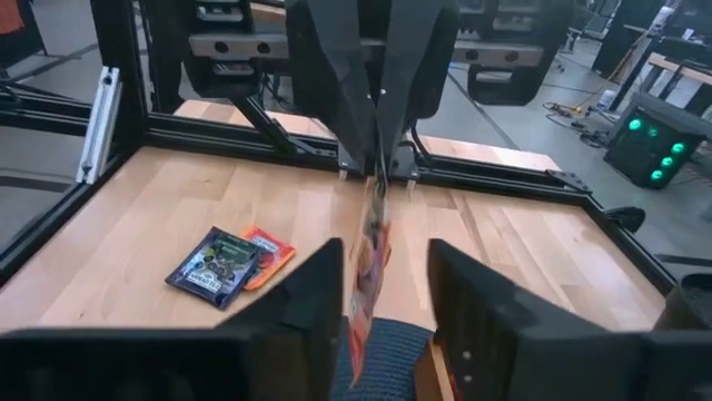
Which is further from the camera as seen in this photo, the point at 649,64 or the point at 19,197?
the point at 649,64

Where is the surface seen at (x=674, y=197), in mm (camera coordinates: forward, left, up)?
(2758, -2467, 5)

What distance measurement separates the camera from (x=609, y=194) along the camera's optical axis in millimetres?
2613

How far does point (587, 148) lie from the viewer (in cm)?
327.4

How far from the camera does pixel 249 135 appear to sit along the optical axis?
1.844ft

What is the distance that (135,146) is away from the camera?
0.509 m

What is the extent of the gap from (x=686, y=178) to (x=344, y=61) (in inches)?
158.00

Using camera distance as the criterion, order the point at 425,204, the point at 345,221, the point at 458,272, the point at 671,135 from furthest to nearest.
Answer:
the point at 671,135 → the point at 425,204 → the point at 345,221 → the point at 458,272

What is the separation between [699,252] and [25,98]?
3.094 metres

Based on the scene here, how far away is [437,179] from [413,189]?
4.9 centimetres

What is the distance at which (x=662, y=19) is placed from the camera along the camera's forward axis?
326.8cm

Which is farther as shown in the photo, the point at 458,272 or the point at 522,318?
the point at 458,272

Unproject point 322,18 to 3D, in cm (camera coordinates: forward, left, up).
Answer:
(14.5, 1.3, 7.2)

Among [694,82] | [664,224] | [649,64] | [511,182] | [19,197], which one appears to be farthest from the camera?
[649,64]

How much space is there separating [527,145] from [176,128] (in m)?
3.103

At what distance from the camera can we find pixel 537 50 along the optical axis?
0.176 m

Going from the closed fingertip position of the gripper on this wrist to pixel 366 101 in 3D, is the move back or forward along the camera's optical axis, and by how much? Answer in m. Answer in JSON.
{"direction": "forward", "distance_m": 0.024}

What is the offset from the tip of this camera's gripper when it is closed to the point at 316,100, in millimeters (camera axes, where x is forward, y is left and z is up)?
(63, 29, 65)

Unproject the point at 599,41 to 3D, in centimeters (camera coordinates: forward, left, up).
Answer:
(401.6, -274.4, 175.5)

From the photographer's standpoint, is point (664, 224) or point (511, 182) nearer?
point (511, 182)

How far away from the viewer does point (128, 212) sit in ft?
1.334

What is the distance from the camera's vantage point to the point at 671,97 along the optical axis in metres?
3.163

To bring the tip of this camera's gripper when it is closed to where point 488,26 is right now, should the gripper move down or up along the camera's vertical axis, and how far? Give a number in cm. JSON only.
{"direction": "up", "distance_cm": 10.3}

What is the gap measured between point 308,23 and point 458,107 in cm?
357.2

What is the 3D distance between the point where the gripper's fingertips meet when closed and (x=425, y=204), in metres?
0.433

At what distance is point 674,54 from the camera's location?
10.266ft

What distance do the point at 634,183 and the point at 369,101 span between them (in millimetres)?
3510
